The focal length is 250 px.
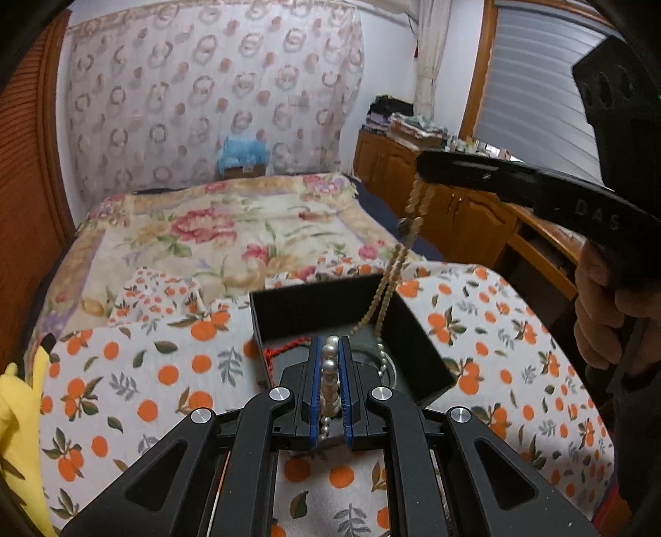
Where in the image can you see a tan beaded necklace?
(407, 231)

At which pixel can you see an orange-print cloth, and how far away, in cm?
[165,372], 18.6 cm

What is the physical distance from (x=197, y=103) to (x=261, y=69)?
51.3 centimetres

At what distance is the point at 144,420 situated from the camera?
14.7 cm

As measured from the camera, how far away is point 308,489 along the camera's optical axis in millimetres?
140

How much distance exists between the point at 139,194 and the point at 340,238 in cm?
102.1

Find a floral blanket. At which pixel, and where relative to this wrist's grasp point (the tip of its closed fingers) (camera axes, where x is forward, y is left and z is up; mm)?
(231, 231), offset (728, 354, 213)

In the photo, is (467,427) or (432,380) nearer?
(467,427)

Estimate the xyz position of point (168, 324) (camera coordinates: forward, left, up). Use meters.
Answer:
(0.220, 0.165, -0.044)

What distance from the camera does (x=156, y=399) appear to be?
0.165 m

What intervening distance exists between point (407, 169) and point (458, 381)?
1657 mm

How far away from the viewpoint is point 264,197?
1107 millimetres

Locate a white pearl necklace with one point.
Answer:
(329, 372)

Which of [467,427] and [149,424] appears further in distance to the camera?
[149,424]

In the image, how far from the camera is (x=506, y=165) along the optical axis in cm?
7.9

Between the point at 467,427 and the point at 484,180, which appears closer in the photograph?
the point at 467,427

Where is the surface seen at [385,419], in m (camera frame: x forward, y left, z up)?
(0.071, -0.018, -0.044)

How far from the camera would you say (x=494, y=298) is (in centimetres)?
33.9

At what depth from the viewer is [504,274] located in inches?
47.34

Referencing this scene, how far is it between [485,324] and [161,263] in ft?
2.765

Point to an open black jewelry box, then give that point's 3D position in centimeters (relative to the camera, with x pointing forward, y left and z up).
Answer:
(417,331), at (20.3, -7.4, -4.2)

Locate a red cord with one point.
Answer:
[285,349]

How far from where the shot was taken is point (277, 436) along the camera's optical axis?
65 mm
